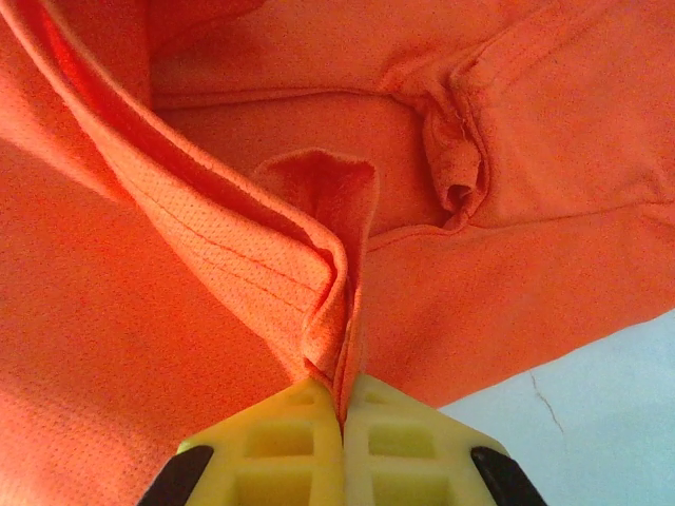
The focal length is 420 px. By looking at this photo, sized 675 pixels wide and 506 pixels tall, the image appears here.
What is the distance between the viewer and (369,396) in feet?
0.267

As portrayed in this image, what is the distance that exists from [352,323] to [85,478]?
0.288 ft

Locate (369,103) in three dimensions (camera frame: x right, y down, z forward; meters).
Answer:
(0.013, -0.057, 0.158)

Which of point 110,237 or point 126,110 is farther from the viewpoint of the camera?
point 110,237

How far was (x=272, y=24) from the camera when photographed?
0.478 feet

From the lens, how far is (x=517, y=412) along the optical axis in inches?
7.24

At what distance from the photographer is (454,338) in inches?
6.37

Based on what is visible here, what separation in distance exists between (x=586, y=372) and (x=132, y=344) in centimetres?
19.6

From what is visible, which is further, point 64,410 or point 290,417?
point 64,410

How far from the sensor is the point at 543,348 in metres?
0.183

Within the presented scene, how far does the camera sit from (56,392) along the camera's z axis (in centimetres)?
11.1

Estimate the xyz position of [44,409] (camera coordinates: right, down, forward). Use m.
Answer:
(-0.077, 0.042, 0.109)

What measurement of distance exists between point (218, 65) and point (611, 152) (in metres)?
0.172

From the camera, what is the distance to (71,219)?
4.78 inches

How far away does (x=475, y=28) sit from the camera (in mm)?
167

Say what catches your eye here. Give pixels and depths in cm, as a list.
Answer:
- orange t-shirt (159, 317): 12.4 cm

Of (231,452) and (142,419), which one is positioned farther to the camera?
(142,419)

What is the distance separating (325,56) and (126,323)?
112 mm
